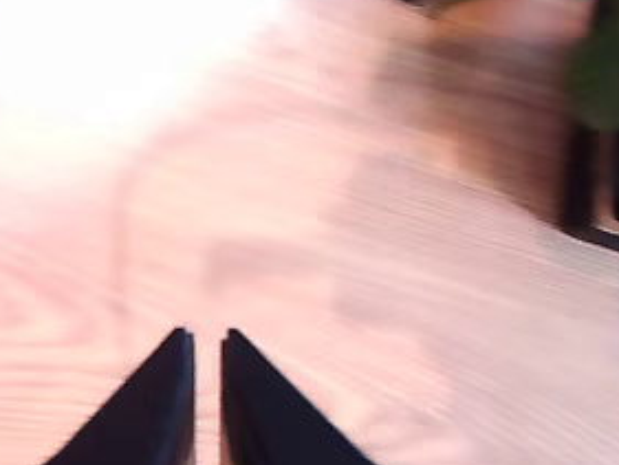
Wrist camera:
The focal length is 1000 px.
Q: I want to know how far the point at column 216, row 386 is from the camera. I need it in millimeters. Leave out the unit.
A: 423
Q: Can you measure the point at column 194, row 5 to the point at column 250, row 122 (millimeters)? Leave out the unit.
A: 59
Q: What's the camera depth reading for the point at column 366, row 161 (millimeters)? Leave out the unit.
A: 454
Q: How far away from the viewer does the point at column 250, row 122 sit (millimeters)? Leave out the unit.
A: 441
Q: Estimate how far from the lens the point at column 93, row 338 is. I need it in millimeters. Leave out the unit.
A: 411
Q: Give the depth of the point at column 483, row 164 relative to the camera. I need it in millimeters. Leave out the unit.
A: 470
